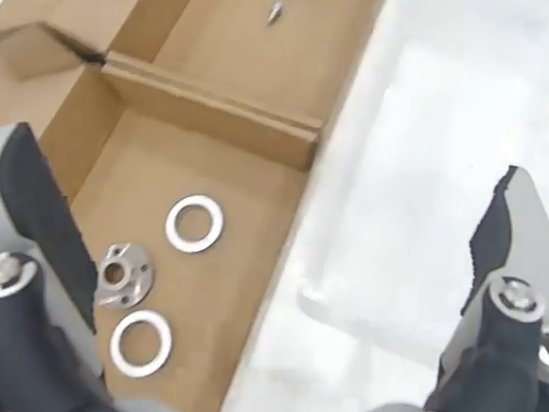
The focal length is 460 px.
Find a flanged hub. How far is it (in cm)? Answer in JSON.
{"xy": [121, 275], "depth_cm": 39.7}
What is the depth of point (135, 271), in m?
0.39
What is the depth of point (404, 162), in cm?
42.1
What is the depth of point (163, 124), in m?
0.45
